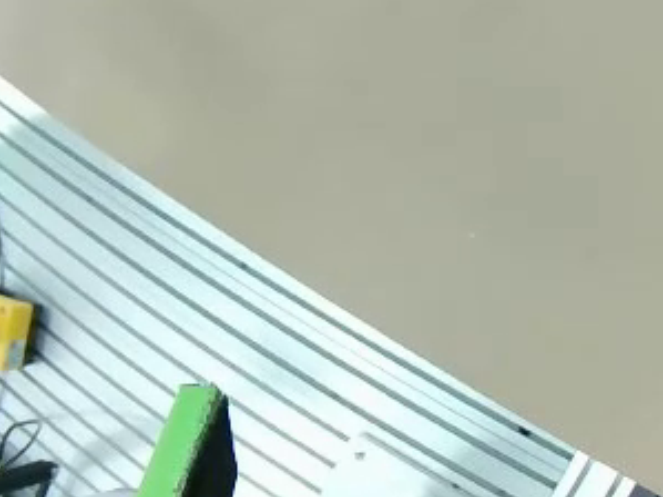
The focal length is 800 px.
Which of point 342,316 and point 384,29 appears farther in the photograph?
point 342,316

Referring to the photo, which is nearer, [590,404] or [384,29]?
[590,404]

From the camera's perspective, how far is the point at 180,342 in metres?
0.794

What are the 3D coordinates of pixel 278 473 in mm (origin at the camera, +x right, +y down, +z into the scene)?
(-55, 217, 758)

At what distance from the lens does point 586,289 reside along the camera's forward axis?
1.769ft

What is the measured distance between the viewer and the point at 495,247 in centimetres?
56.0

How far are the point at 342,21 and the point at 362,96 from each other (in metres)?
0.063

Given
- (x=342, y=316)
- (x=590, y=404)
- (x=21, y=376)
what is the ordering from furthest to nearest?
(x=21, y=376), (x=342, y=316), (x=590, y=404)

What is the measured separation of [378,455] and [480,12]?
0.400 metres

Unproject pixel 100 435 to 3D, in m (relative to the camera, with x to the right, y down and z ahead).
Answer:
(-0.250, 0.201, 0.827)

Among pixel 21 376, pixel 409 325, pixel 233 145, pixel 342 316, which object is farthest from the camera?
pixel 21 376

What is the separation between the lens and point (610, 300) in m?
0.534

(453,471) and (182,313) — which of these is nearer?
(453,471)

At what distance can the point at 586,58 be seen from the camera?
542 millimetres

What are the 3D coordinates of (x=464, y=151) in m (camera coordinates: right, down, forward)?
(0.095, -0.069, 0.569)

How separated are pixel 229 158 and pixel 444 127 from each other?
0.564ft

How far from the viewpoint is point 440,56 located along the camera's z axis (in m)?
0.576

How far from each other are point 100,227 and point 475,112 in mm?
441

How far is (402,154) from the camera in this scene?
22.97 inches

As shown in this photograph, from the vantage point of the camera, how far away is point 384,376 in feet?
2.380

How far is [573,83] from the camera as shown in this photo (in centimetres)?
54.4

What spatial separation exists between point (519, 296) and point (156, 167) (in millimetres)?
308

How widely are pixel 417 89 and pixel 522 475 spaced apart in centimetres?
35.2
